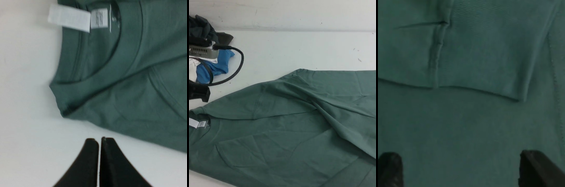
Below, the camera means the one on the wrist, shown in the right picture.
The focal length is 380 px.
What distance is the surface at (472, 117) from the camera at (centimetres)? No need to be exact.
25
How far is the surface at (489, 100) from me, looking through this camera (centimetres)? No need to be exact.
25
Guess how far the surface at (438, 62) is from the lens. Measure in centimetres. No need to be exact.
24
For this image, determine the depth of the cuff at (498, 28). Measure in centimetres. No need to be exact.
23
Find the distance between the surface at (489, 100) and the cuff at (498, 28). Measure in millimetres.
47
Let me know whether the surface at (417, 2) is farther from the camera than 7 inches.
Yes
